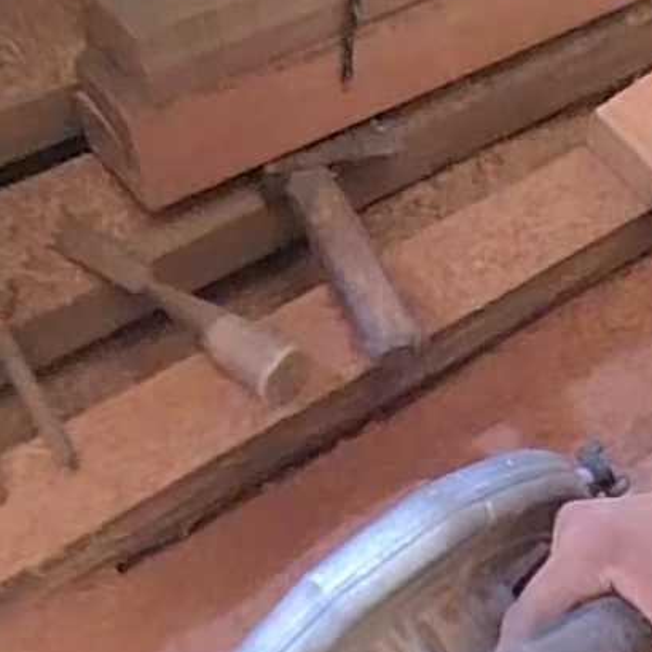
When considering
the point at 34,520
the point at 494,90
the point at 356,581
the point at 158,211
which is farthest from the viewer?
the point at 494,90

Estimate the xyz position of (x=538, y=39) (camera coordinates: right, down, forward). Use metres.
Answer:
(0.177, -0.239, 0.831)

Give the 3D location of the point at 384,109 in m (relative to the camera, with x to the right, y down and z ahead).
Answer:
(0.046, -0.169, 0.780)

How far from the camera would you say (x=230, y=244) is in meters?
0.81

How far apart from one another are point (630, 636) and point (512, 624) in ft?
0.15

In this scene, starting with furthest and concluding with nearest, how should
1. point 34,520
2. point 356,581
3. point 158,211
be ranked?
1. point 158,211
2. point 34,520
3. point 356,581

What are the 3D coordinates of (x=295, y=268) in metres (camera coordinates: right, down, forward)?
(-0.027, -0.053, 0.922)

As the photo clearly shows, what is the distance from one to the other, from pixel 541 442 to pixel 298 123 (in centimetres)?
29.8

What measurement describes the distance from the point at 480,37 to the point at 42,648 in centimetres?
54.6

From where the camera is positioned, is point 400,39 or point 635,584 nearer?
point 635,584

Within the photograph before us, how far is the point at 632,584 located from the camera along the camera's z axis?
15.02 inches

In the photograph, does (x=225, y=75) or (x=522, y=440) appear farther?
(x=522, y=440)

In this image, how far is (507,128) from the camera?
94.9cm

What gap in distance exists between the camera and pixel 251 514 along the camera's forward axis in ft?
2.52

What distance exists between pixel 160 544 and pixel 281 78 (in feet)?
1.14

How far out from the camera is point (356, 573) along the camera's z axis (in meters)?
0.41

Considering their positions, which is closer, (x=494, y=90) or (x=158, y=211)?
(x=158, y=211)

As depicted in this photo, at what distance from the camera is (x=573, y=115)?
39.35 inches

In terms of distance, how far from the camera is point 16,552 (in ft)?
2.07

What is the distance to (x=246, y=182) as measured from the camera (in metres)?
0.76

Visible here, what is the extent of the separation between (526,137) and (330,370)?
41.0cm

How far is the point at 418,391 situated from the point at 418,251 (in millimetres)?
134

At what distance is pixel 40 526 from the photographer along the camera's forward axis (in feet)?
2.08
